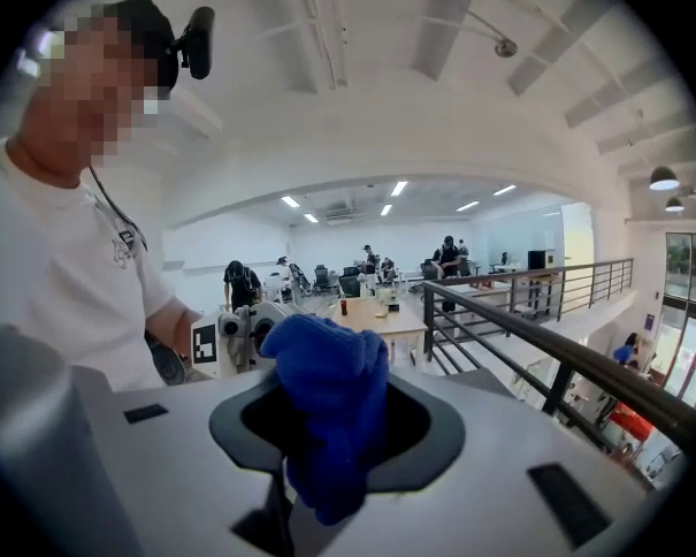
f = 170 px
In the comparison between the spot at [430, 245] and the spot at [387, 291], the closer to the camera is the spot at [387, 291].
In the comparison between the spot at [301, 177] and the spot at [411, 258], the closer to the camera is the spot at [301, 177].
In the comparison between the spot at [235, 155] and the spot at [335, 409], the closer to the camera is the spot at [335, 409].
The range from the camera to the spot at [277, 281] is 14.3ft.
